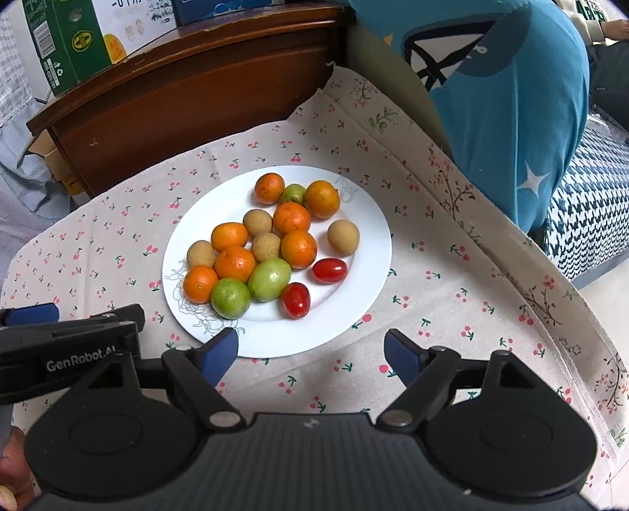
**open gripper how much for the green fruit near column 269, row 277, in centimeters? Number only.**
2.6

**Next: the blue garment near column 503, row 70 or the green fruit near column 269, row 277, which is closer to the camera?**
blue garment

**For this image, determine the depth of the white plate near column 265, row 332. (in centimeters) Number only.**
20.7

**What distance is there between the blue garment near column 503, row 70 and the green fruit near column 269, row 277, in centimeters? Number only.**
21.4

